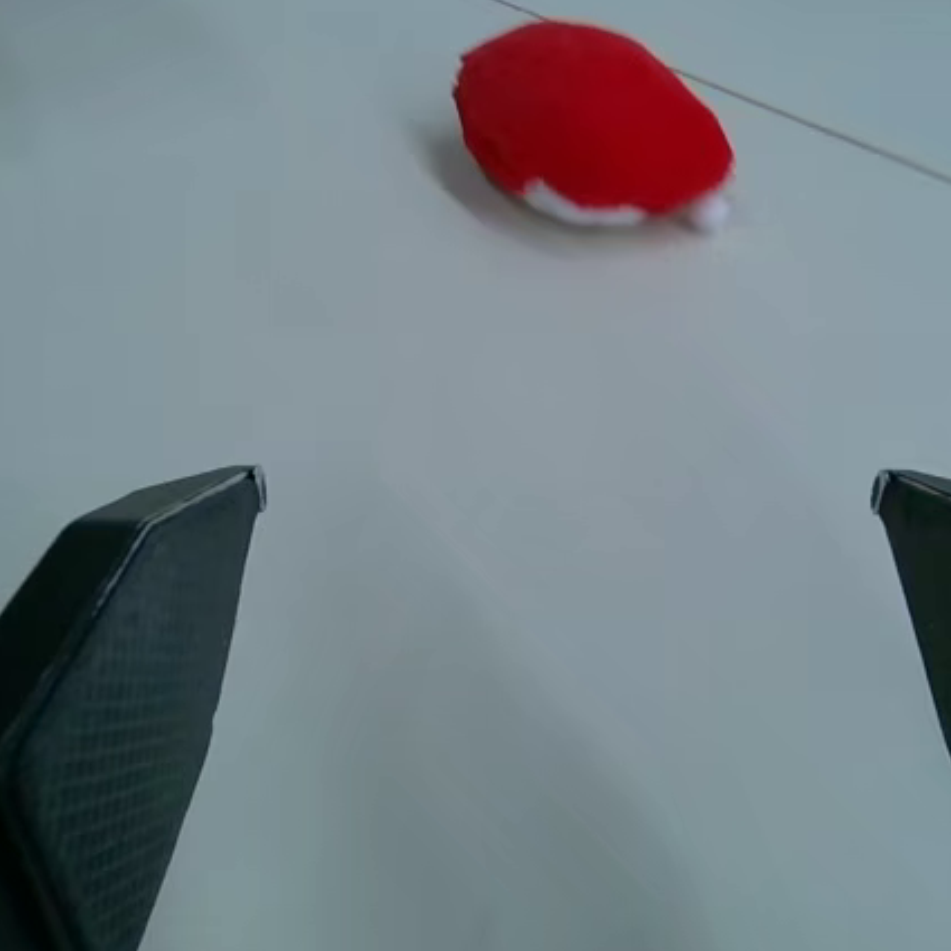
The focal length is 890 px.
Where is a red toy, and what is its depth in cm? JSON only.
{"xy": [589, 115], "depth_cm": 21.6}
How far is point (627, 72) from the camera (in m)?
0.225
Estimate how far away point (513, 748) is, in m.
0.134
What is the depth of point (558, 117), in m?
0.215
